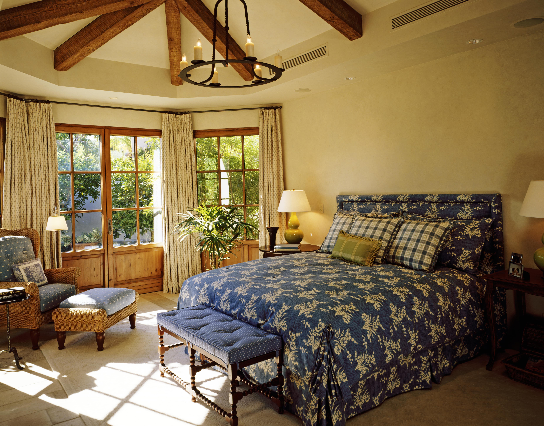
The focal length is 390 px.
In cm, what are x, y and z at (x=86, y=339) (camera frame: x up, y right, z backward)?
(-126, -185, -391)

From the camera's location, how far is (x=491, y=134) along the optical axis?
345 centimetres

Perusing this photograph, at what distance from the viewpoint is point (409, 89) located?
13.3 feet

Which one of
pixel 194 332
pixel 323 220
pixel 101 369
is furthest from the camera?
pixel 323 220

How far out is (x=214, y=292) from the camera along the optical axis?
309cm

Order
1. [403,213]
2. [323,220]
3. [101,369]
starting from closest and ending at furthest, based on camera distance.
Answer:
[101,369] < [403,213] < [323,220]

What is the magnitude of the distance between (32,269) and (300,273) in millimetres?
2818

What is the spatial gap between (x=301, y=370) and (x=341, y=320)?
37 centimetres

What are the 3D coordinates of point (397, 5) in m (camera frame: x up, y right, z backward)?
(1.78, 1.08, -3.37)

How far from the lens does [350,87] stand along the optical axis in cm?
466

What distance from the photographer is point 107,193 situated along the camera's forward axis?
5406 mm

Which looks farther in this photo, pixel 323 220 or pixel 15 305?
pixel 323 220

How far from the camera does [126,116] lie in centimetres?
549

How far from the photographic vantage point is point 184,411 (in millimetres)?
2564

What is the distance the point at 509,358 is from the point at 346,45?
3.04 m

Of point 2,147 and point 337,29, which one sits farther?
point 2,147

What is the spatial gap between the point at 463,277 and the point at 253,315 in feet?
5.70

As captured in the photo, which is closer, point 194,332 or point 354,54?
point 194,332

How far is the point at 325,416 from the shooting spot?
87.4 inches

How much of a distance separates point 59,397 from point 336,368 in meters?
1.98

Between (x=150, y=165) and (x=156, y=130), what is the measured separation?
0.51 meters

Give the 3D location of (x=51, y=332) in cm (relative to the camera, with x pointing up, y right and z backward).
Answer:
(-126, -234, -415)

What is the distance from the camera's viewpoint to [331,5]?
10.8ft
